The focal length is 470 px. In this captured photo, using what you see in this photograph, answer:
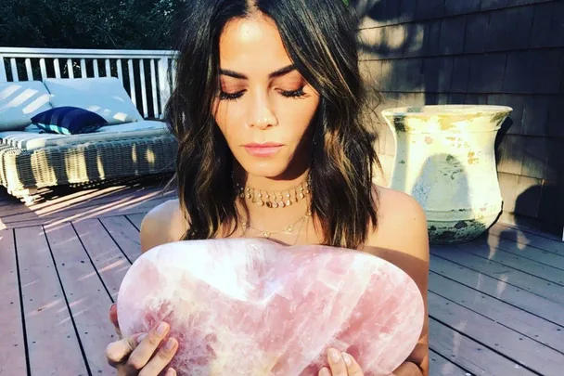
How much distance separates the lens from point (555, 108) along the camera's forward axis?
2869 mm

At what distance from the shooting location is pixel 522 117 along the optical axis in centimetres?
307

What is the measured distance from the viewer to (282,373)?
819mm

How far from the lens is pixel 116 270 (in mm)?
2518

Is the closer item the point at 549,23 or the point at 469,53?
the point at 549,23

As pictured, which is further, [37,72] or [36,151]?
[37,72]

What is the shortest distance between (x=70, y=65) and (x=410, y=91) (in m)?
4.15

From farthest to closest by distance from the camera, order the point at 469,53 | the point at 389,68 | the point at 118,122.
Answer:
1. the point at 118,122
2. the point at 389,68
3. the point at 469,53

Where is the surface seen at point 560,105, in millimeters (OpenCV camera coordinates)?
(1678, -497, 2838)

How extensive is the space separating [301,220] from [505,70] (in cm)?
260

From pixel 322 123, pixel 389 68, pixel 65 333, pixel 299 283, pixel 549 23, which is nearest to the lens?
pixel 299 283

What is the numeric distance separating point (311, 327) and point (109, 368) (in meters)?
1.19

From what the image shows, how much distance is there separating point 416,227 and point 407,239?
1.6 inches

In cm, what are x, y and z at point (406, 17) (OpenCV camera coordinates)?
(104, -142, 392)

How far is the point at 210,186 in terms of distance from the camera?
44.9 inches

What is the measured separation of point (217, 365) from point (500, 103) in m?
3.01

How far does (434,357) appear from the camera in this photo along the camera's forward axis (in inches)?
68.4

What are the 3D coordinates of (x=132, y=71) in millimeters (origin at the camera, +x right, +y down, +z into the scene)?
(-1960, -1529, 6168)

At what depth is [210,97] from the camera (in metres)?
0.97

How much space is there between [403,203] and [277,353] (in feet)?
1.68

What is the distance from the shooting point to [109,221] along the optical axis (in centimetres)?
341

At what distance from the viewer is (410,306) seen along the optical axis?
0.84m

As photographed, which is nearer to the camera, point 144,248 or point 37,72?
point 144,248
